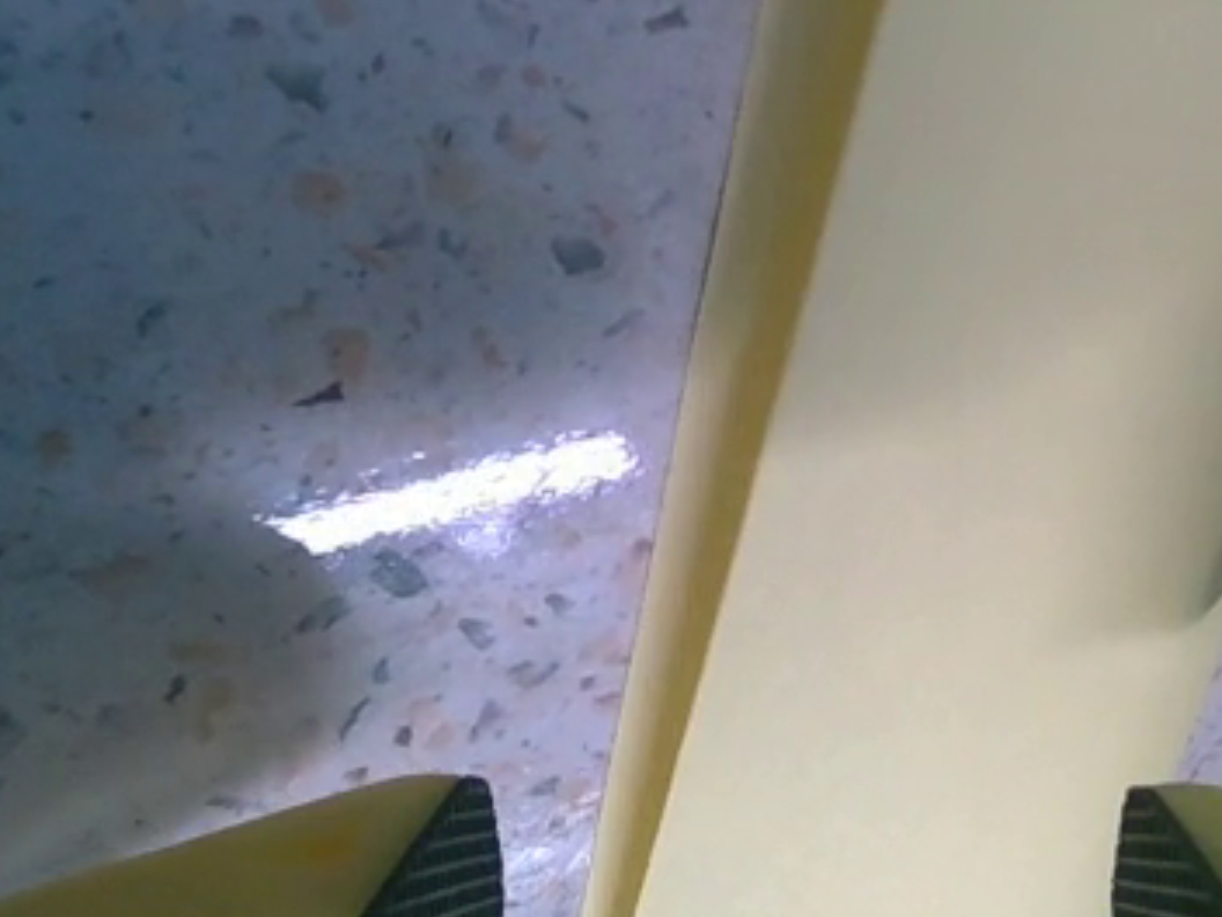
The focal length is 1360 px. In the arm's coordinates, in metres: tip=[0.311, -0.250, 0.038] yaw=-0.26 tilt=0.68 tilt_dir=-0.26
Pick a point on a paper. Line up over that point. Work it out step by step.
Paper: at (1067, 210)
Going straight down, the gripper lands at: (599, 640)
Error right in the picture ≈ 0.051 m
Error up in the picture ≈ 0.026 m
Picture right, in the arm's axes = (cos(yaw), sin(yaw)) = (cos(-0.26), sin(-0.26)) = (0.966, -0.257)
Picture up, in the arm's axes = (-sin(yaw), cos(yaw)) = (0.257, 0.966)
Move = error right · picture right + error up · picture up = 0.051 · (0.966, -0.257) + 0.026 · (0.257, 0.966) = (0.056, 0.012) m
Goal = tip + move = (0.311, -0.250) + (0.056, 0.012) = (0.367, -0.238) m
Length of the move = √(0.056² + 0.012²) = 0.057 m
Already lined up (within 0.02 m)? 0.057 ≥ 0.02, so no
